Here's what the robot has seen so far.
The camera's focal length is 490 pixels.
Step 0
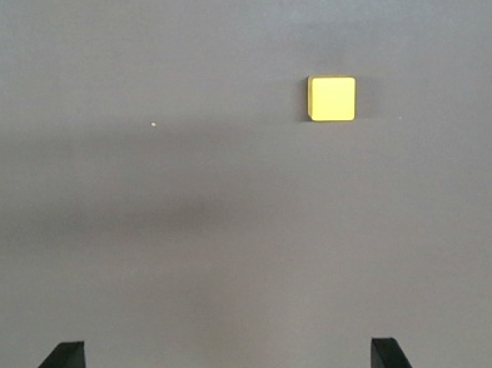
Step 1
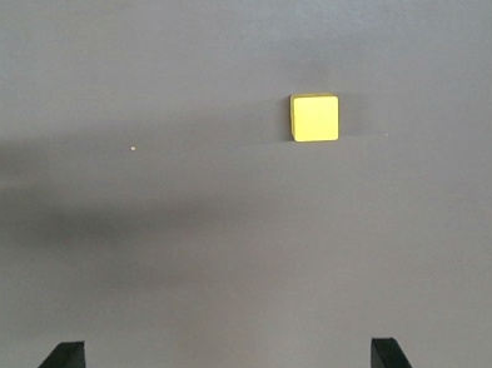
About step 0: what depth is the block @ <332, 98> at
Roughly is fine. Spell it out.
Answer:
fifty-six centimetres
